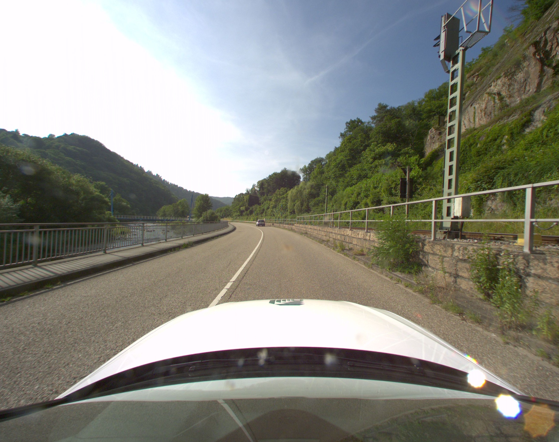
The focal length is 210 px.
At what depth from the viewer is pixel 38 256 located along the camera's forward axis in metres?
6.11

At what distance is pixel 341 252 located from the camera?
9612 millimetres

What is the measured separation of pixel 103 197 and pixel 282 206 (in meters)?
49.0

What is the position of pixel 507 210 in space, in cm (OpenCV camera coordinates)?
(1210, -50, 1127)

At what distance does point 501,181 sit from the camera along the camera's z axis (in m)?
11.6

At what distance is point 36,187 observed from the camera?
133ft

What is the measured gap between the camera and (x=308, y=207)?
63.9 meters

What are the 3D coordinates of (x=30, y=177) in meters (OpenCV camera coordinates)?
(-46.31, -7.65, 38.26)

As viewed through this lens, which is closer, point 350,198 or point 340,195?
point 350,198

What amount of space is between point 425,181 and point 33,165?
6323cm

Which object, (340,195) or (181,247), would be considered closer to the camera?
(181,247)

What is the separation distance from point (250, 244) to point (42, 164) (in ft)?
166

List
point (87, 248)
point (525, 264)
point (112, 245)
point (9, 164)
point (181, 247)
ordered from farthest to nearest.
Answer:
point (9, 164), point (181, 247), point (112, 245), point (87, 248), point (525, 264)

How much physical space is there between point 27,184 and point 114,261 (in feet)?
182

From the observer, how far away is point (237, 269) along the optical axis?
6335 millimetres

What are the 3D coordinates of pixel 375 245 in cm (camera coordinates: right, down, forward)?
(289, 80, 657)

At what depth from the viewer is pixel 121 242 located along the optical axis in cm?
941

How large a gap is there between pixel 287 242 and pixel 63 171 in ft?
195

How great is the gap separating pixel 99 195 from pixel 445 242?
71.0 m

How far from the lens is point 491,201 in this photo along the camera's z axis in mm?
12676

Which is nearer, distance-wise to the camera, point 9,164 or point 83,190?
point 9,164

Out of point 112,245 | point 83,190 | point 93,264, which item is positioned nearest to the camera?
point 93,264

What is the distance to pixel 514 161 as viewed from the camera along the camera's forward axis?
11421mm
